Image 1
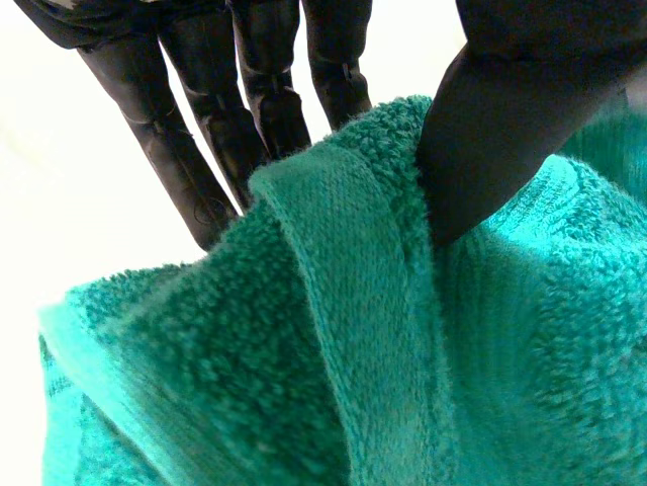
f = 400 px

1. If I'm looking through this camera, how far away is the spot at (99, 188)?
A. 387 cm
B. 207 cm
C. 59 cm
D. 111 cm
C. 59 cm
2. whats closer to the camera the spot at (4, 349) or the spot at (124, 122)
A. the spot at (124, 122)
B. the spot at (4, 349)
B. the spot at (4, 349)
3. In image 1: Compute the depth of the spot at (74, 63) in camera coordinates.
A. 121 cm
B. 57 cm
B. 57 cm
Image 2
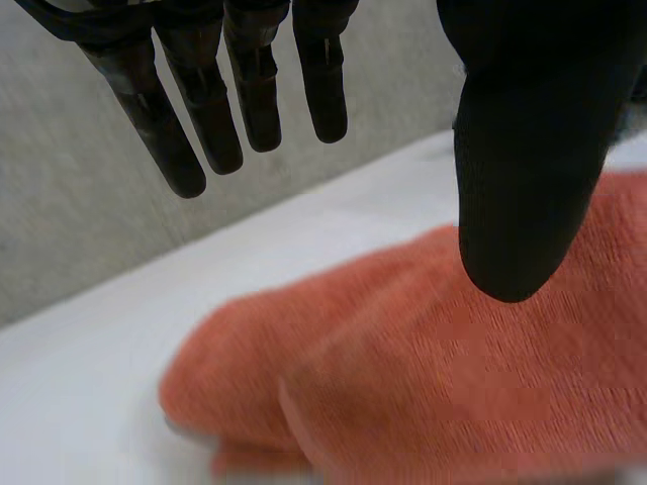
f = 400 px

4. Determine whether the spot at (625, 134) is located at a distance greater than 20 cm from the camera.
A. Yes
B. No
A. Yes
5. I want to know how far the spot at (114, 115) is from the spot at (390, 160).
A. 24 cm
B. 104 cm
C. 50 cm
C. 50 cm
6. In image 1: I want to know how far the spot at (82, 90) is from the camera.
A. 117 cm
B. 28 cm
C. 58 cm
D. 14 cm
C. 58 cm
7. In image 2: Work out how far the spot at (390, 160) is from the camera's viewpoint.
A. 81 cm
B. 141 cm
A. 81 cm
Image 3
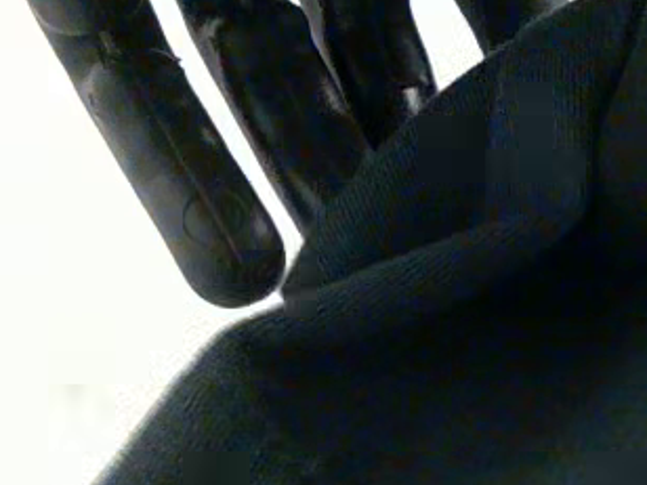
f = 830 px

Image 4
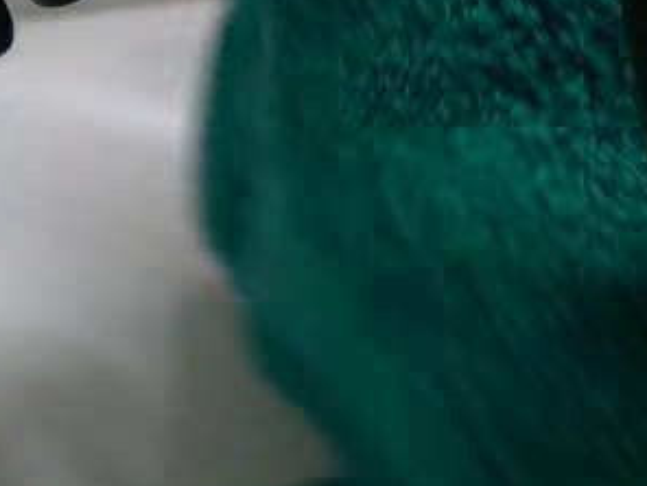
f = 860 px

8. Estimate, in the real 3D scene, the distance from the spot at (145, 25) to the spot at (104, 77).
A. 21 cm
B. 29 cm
A. 21 cm
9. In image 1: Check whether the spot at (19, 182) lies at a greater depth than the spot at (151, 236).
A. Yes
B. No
B. No
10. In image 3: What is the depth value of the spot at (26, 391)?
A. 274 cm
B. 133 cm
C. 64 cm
C. 64 cm
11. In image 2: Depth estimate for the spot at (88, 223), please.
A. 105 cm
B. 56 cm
B. 56 cm
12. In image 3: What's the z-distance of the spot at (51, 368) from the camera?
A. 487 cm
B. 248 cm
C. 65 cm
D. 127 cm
C. 65 cm
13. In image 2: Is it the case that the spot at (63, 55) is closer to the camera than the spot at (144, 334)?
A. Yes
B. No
B. No
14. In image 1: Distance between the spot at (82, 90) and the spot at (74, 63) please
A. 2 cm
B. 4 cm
B. 4 cm
